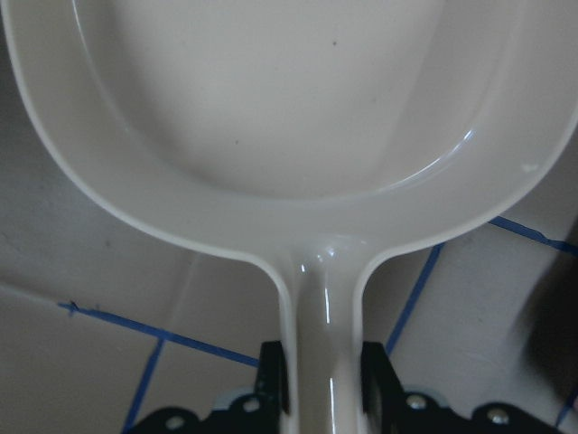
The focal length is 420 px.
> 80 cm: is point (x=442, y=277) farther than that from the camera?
No.
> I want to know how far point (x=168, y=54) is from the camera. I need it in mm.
195 mm.
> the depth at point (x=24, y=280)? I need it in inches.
16.9 in.
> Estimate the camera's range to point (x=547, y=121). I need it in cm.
16.7 cm.
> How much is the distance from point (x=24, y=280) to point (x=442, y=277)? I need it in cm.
43.7 cm.
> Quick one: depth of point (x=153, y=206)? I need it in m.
0.165 m.
